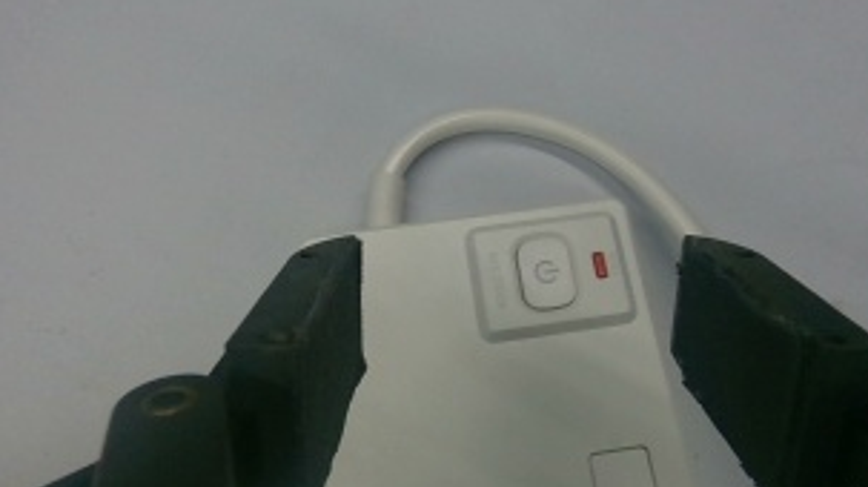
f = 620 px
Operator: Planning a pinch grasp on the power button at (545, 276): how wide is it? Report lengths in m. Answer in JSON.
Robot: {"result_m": 0.013}
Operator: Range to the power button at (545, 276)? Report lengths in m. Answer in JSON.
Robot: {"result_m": 0.150}
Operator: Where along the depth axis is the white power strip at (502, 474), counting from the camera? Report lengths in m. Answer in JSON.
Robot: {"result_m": 0.138}
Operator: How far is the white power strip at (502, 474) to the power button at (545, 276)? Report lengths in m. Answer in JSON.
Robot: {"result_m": 0.046}
